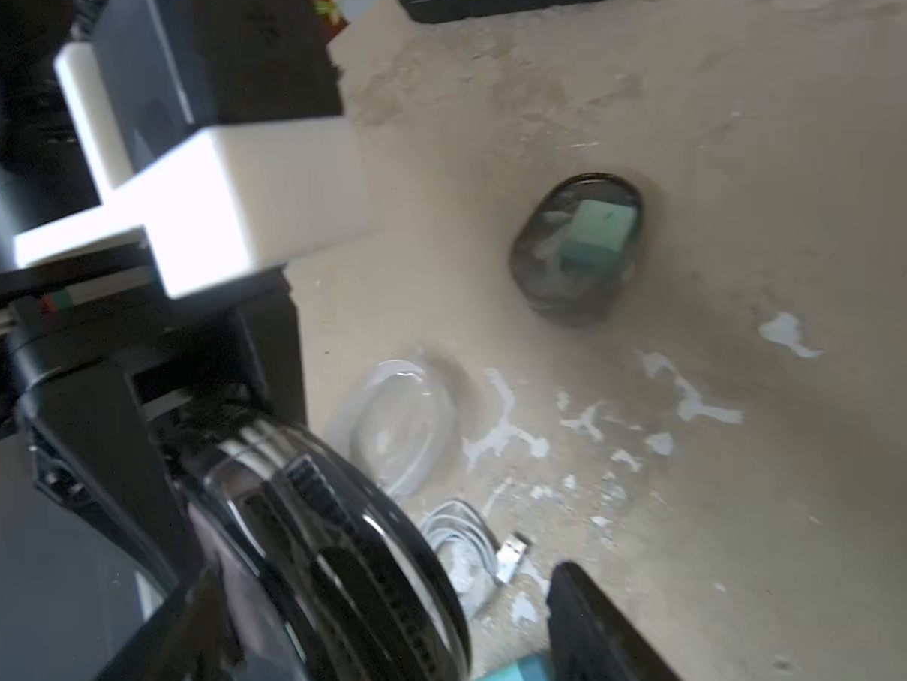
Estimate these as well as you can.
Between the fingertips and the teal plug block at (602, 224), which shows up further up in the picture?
The teal plug block at (602, 224).

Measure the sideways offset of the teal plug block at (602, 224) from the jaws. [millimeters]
Right: 152 millimetres.

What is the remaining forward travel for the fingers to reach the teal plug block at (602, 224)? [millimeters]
279 millimetres.

